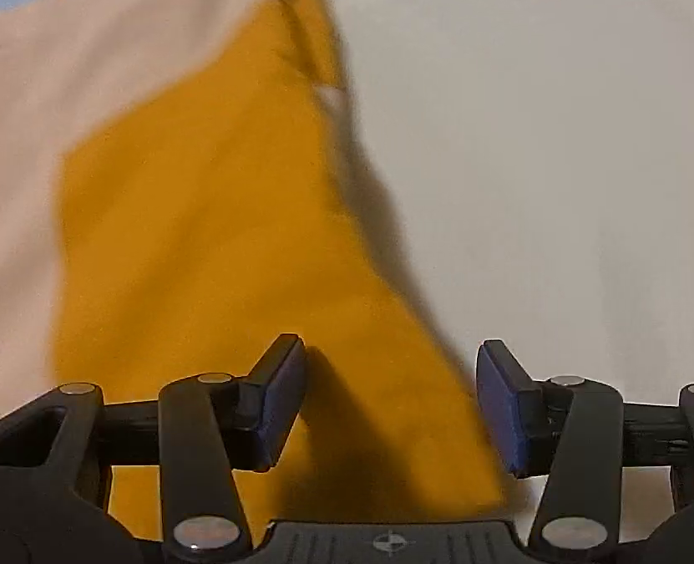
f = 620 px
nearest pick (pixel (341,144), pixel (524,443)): pixel (524,443)
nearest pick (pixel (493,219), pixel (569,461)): pixel (569,461)
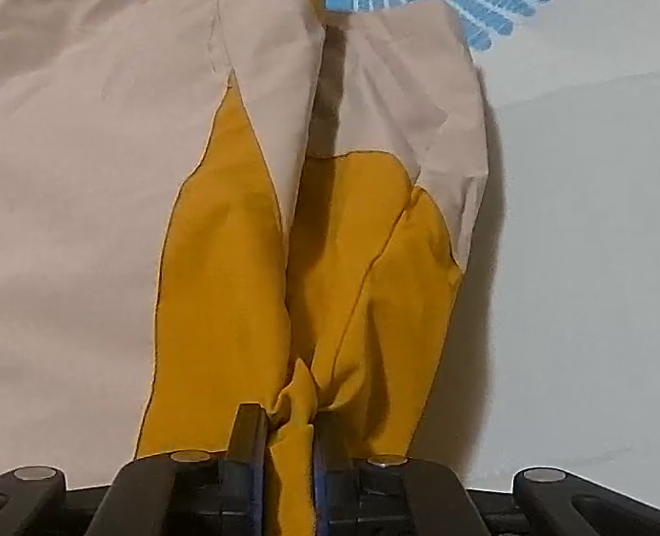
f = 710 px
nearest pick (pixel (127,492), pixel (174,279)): pixel (127,492)
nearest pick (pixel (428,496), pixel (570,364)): pixel (428,496)
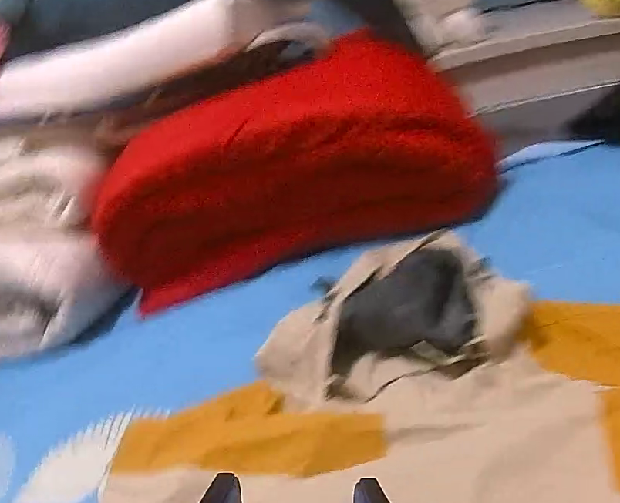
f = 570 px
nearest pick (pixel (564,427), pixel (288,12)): pixel (564,427)
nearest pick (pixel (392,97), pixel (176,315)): pixel (392,97)
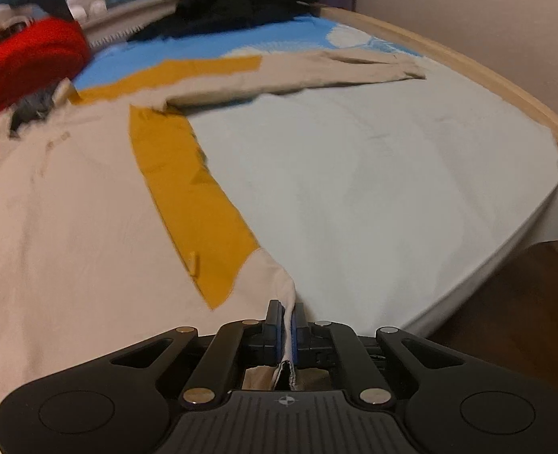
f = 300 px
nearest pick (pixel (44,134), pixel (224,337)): pixel (224,337)
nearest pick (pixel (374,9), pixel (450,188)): pixel (450,188)
